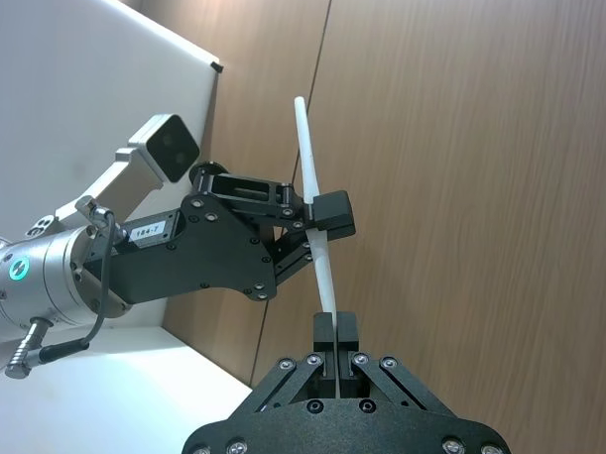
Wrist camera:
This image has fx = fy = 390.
The extra depth of point <82, 149> over the small white label @ <151, 229> is 55 cm.
The camera sees point <570, 420> at a depth of 40 cm.
The camera is separated from point <213, 359> by 81 cm.
